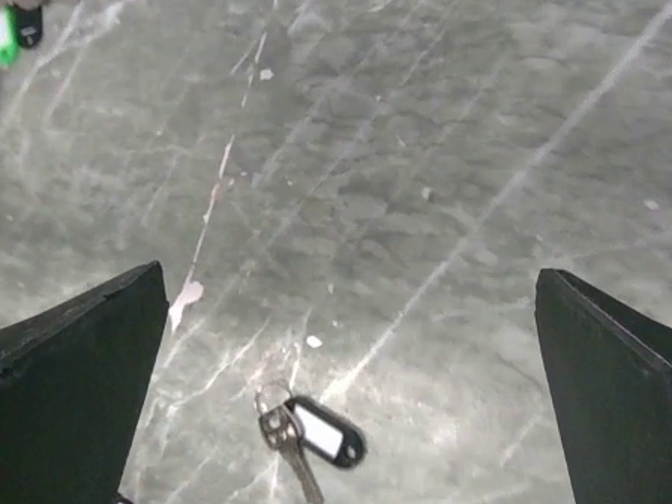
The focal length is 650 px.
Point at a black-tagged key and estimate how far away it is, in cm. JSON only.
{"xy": [330, 435], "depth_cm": 32.1}
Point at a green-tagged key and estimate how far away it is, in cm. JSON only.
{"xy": [5, 50], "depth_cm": 42.6}
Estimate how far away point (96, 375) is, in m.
0.112
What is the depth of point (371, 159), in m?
0.322
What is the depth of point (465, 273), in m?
0.301
